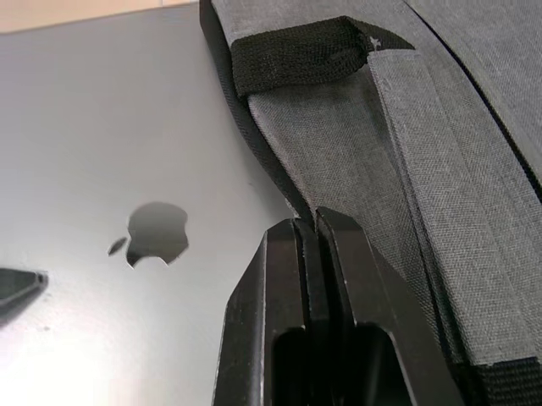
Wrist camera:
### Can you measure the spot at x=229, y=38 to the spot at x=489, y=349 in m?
0.127 m.

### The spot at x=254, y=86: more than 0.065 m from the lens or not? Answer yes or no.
Yes.

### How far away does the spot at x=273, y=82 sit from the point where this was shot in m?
0.115 m.

